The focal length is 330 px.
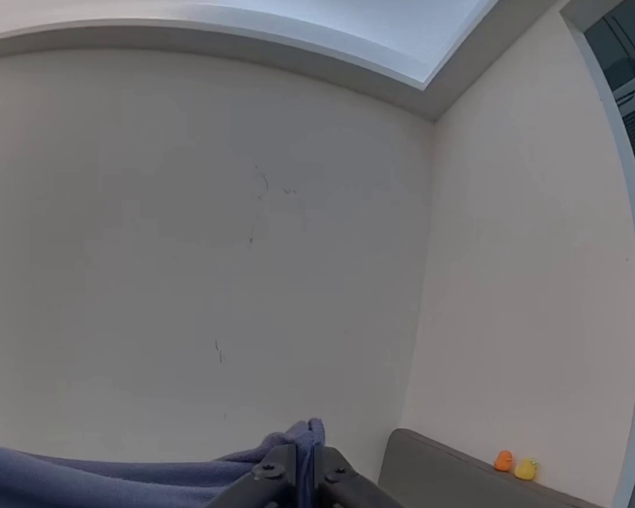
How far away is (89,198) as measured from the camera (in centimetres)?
100.7

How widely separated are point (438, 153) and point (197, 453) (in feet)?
5.023

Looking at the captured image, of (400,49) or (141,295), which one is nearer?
(141,295)

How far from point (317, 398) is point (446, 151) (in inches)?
44.33

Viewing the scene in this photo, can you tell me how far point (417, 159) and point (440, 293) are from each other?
620 mm

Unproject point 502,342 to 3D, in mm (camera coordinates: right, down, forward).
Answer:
(479, 210, 739)

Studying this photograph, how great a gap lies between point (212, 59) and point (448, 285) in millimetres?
1360

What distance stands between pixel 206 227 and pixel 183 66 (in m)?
0.798

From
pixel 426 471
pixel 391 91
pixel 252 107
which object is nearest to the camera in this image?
pixel 426 471

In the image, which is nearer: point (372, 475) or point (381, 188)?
point (372, 475)

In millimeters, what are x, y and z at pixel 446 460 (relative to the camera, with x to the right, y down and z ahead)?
(344, 518, 691)

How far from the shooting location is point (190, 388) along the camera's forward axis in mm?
927

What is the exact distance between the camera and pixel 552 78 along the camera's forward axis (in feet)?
2.418

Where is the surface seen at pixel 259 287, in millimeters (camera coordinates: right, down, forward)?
(-191, 109, 1070)

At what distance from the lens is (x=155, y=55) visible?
4.067 ft

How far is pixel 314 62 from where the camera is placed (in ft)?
4.251

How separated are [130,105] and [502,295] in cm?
149.4

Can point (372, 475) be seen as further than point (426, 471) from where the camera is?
Yes

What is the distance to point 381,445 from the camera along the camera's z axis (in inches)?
39.89

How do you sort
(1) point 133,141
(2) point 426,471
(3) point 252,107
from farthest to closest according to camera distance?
(3) point 252,107 > (1) point 133,141 > (2) point 426,471

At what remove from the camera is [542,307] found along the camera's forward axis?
0.645 meters

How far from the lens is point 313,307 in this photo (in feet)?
3.593

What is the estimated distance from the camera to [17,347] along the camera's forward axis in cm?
80.0
